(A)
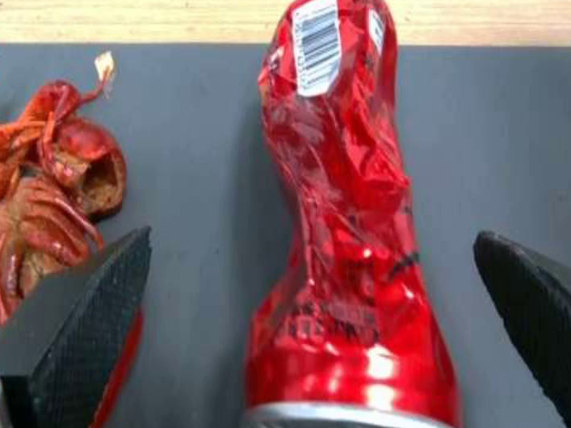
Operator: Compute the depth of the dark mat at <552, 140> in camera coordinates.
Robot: About 0.200 metres
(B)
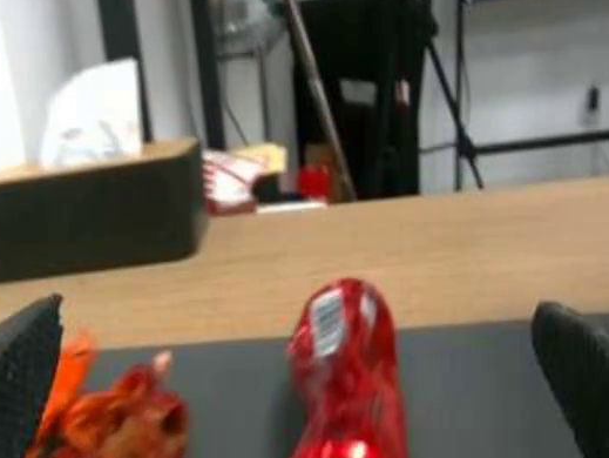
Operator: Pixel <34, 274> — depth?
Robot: About 0.623 metres
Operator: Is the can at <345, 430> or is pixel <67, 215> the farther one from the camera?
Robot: Pixel <67, 215>
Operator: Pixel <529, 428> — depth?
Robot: About 0.296 metres
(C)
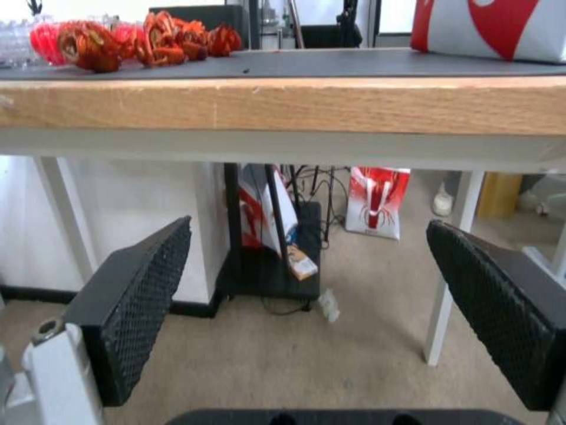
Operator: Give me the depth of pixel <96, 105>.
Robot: About 0.200 metres
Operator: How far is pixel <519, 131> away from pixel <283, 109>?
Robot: About 0.139 metres
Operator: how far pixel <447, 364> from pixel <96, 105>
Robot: About 1.140 metres
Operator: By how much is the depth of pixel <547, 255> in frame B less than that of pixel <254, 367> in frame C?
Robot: 0.509 metres
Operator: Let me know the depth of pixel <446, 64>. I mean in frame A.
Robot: About 0.236 metres
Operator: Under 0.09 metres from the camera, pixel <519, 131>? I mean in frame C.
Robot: No
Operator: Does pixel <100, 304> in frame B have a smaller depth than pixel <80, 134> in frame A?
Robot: No
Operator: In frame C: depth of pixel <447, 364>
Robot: About 0.985 metres
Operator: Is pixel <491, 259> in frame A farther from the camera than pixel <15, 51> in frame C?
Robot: No
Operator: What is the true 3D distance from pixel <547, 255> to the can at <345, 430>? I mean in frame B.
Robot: About 0.291 metres
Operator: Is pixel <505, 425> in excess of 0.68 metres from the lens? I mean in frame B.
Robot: No
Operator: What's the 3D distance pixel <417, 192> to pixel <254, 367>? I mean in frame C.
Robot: About 1.504 metres
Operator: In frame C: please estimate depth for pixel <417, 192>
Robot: About 1.962 metres
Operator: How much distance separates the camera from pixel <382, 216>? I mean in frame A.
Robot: About 0.126 metres
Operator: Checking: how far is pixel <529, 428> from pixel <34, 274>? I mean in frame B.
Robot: About 0.536 metres
